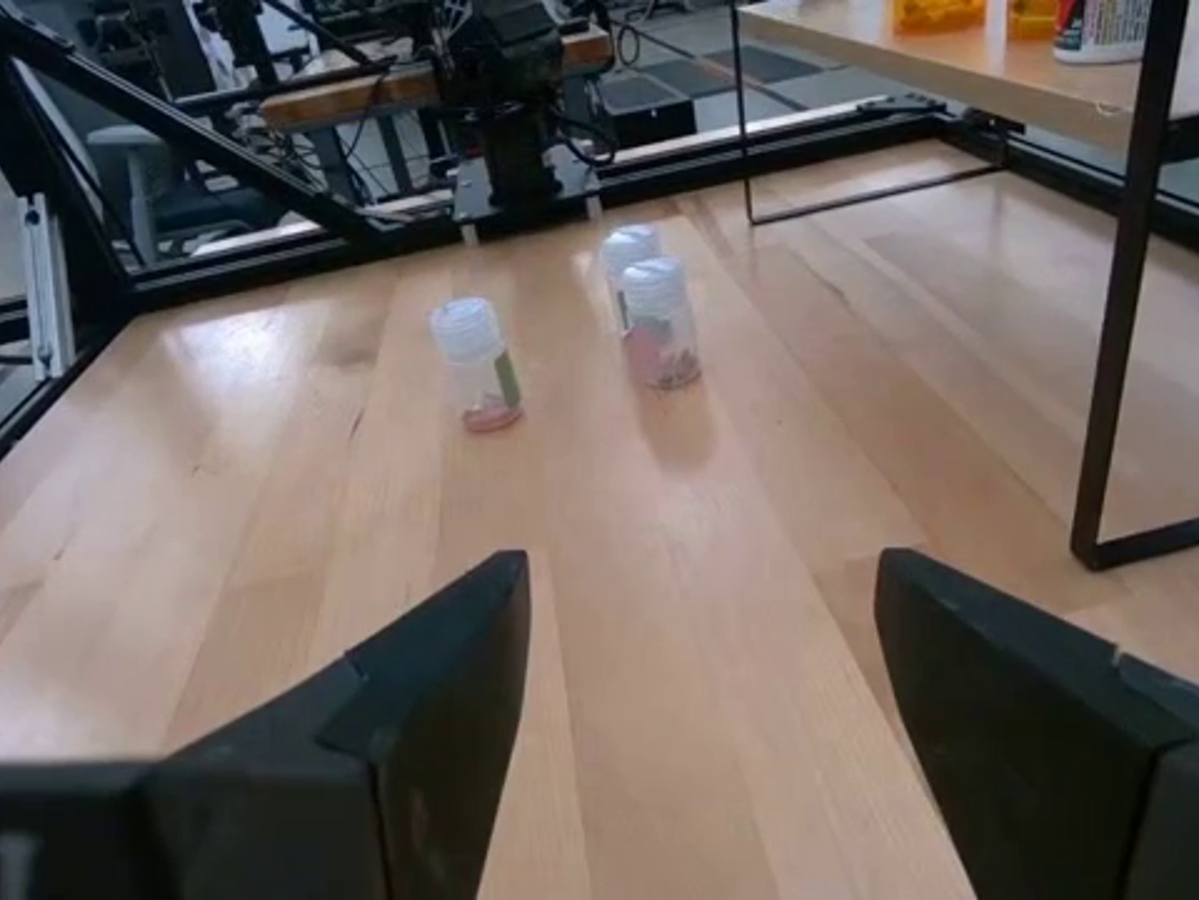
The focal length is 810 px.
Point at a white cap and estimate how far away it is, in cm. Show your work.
Location: (463, 323)
Endpoints: (434, 340), (496, 321)
Span in pixels = sqrt((496 - 434)**2 + (340 - 321)**2) = 65 px
Actual span ~ 3.1 cm
Distance from the camera = focal length * actual span / span in pixels = 810 * 3.1 / 65 = 38.6 cm
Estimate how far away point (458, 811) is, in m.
0.074
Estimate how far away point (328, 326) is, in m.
0.589
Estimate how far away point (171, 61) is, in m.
2.189
